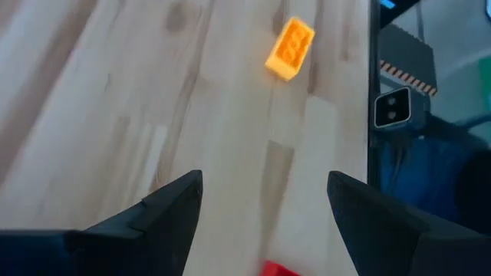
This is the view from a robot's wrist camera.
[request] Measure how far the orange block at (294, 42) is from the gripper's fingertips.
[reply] The orange block at (294, 42) is located 8.2 in from the end effector's fingertips.
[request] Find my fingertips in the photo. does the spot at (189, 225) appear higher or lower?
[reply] The spot at (189, 225) is lower in the photo.
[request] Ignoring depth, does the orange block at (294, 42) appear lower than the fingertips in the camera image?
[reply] No.
